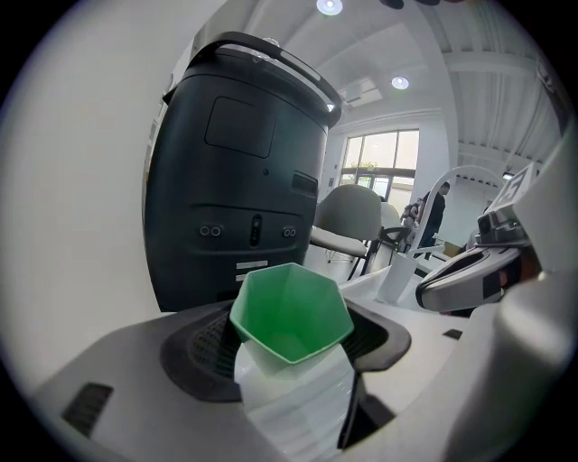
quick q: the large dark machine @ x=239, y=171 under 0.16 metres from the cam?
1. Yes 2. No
2
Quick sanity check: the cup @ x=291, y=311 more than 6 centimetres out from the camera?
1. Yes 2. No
1
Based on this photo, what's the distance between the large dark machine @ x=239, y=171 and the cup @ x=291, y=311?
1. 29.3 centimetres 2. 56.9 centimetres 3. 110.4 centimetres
1
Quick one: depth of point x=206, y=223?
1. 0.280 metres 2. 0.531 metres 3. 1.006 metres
1
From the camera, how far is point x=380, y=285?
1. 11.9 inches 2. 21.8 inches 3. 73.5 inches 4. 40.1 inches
1
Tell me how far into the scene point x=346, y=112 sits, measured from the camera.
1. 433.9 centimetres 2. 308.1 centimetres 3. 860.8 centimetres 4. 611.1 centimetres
1
